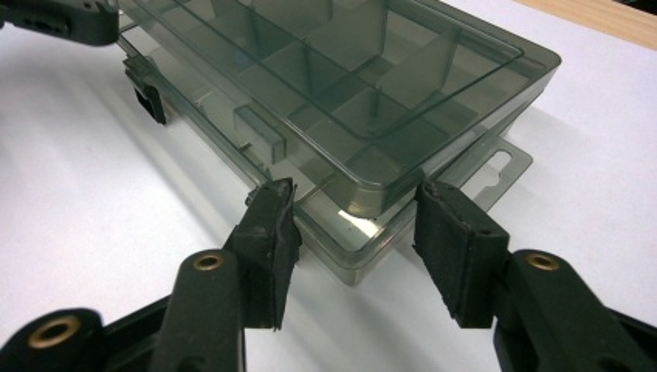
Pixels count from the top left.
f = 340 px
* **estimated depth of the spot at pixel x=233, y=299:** 56 mm
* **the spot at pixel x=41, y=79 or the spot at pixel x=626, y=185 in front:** the spot at pixel x=626, y=185
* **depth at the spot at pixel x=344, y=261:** 92 mm
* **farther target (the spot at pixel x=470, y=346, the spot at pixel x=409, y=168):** the spot at pixel x=470, y=346
